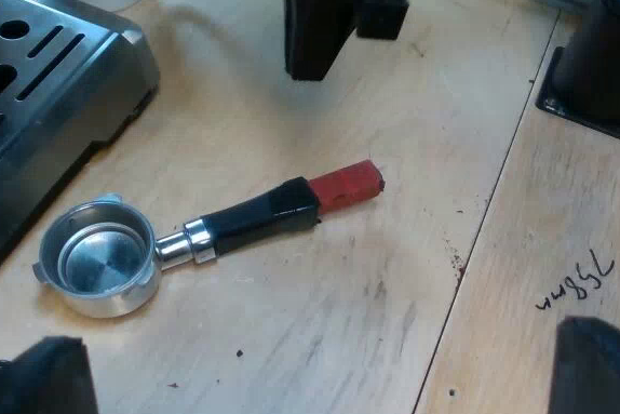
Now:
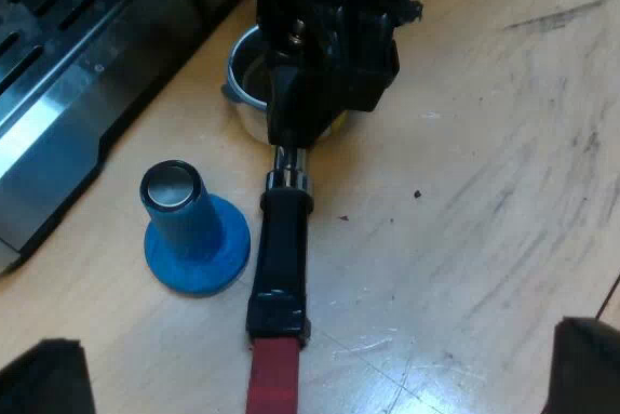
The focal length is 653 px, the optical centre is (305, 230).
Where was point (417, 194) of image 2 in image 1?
[239, 353]
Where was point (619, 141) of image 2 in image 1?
[401, 286]
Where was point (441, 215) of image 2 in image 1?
[262, 370]
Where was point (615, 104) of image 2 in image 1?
[394, 255]
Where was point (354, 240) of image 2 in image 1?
[185, 405]
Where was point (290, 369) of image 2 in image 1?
out of view
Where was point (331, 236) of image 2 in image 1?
[162, 404]
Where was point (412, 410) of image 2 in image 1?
out of view
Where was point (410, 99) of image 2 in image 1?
[226, 267]
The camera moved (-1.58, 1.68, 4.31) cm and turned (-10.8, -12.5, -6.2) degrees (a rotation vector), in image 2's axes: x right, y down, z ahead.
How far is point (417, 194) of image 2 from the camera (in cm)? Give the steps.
Same point in image 1: (239, 353)
Lens distortion: small
Without the rotation = (239, 353) rotated by (10.8, 12.5, 6.2) degrees = (376, 228)
Parallax in x = 376 - 417 = -41 px
Pixels from centre = 376 - 305 = 71 px
Depth = (focal length * move right - pixels from centre * move ahead) / parallax = (653 * (-1.58) - 71 * 4.31) / (-41) = (-1031.74 - 306.01) / (-41) = -1337.75 / (-41) = 32.6 cm
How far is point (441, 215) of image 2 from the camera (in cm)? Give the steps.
Same point in image 1: (262, 370)
Lens distortion: small
Without the rotation = (262, 370) rotated by (10.8, 12.5, 6.2) degrees = (397, 248)
Parallax in x = 397 - 441 = -44 px
Pixels from centre = 397 - 305 = 92 px
Depth = (focal length * move right - pixels from centre * move ahead) / parallax = (653 * (-1.58) - 92 * 4.31) / (-44) = (-1031.74 - 396.52) / (-44) = -1428.26 / (-44) = 32.5 cm
